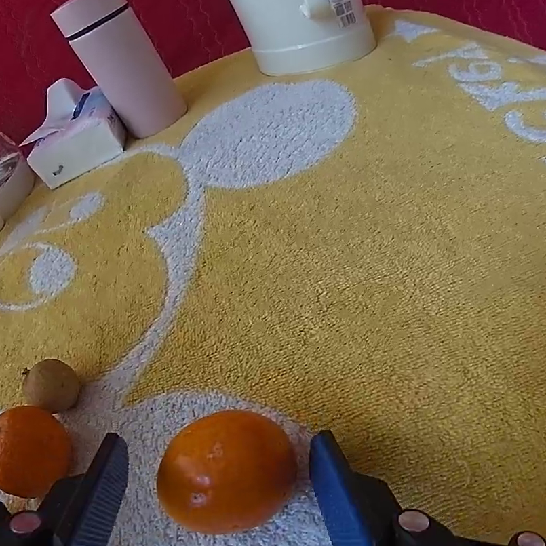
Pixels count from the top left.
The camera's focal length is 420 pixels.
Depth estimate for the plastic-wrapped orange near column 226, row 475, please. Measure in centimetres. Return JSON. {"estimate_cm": 10.7}
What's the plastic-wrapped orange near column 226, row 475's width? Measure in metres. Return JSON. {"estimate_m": 0.041}
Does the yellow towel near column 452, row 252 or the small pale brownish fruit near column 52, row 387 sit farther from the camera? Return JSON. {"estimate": "small pale brownish fruit"}
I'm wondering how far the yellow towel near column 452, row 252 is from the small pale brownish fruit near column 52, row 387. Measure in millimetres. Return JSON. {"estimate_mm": 179}
